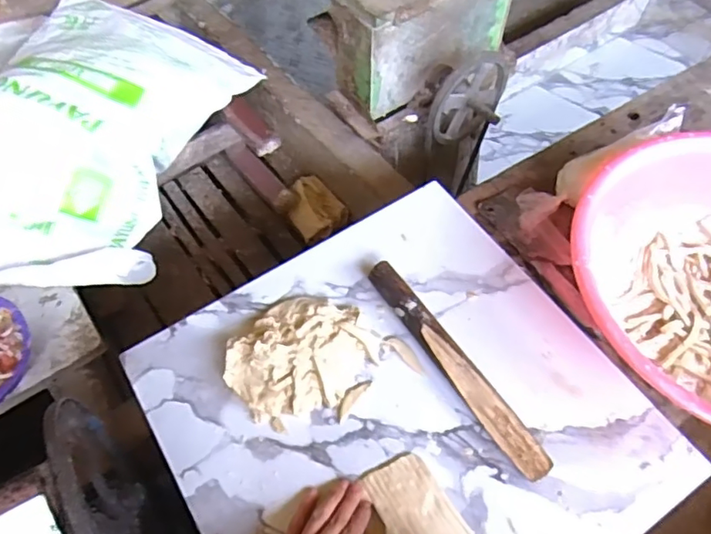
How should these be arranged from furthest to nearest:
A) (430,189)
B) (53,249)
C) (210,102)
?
(210,102) > (53,249) > (430,189)

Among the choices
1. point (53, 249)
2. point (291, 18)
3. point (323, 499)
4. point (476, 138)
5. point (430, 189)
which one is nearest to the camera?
point (323, 499)

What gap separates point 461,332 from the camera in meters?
0.713

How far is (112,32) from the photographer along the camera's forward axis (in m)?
1.095

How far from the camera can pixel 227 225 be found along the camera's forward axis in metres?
1.284

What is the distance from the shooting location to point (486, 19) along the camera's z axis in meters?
1.147

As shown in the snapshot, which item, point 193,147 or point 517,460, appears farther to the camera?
point 193,147

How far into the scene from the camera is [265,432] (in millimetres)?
644

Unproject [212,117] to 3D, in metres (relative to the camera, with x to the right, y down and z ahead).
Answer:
(-0.294, -0.307, 1.169)

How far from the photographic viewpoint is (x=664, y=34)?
2327mm

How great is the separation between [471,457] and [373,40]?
0.713 m

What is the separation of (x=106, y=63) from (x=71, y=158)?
182mm

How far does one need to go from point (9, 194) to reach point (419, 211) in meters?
0.682

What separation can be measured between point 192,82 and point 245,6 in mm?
694

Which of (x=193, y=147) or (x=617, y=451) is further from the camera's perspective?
(x=193, y=147)

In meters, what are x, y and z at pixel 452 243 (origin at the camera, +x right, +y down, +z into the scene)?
(0.133, -0.032, 0.782)

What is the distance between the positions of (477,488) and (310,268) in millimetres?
336

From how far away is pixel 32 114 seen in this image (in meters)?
0.958

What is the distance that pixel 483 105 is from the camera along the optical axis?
1.134 m

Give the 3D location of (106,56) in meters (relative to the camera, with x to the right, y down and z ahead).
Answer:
(-0.448, -0.378, 1.025)

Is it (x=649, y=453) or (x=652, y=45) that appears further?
(x=652, y=45)

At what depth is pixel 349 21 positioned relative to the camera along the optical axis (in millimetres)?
1024

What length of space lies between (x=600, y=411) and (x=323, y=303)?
0.349 meters
